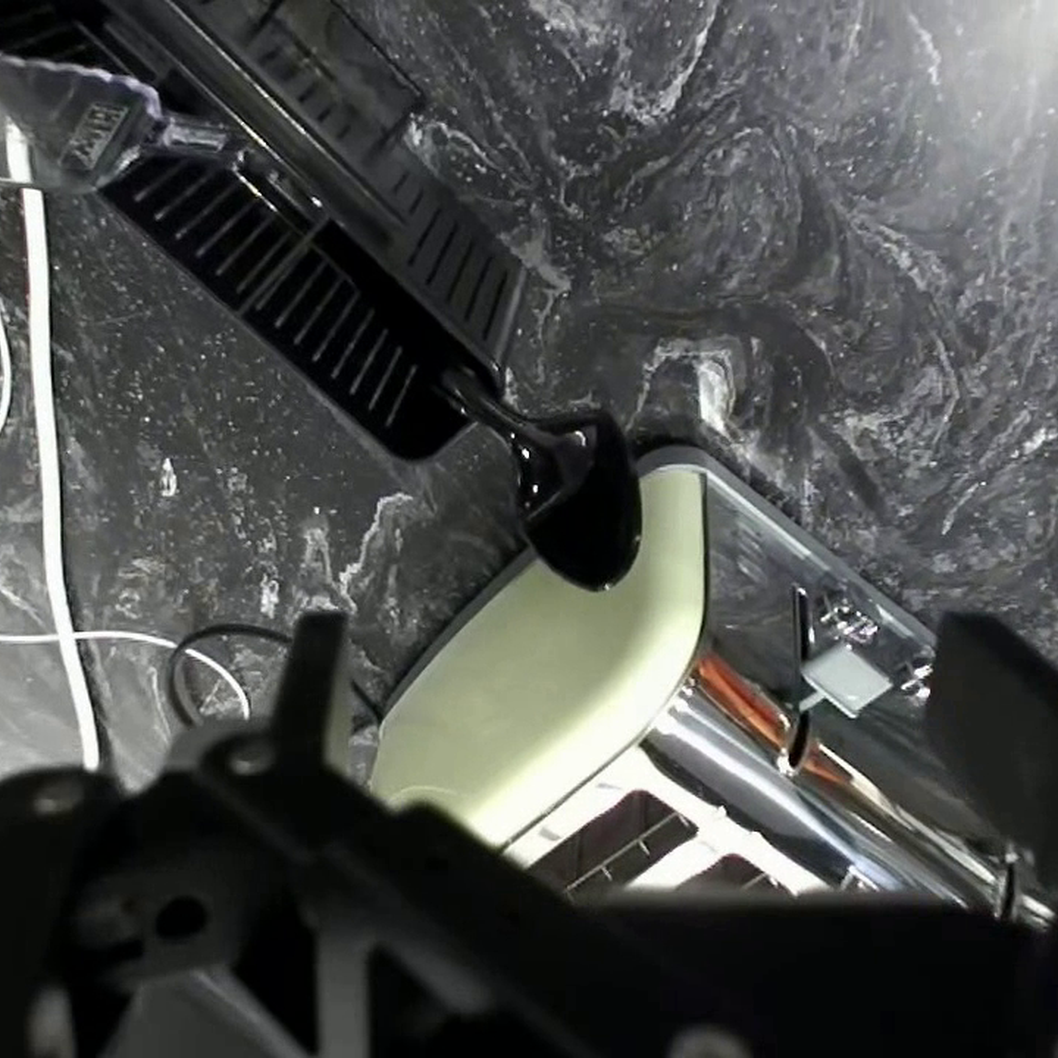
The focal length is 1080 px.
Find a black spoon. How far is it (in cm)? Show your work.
Pixel: (578, 487)
Edges: (518, 484), (617, 426)
Apparent span = √((617 - 518)² + (484 - 426)²) = 115 px
Real span ≈ 4.2 cm
Distance from the camera = focal length · real span / apparent span = 1080 · 4.2 / 115 = 39.4 cm
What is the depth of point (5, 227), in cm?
52.6
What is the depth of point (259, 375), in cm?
55.2
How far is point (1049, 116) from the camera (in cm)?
43.6
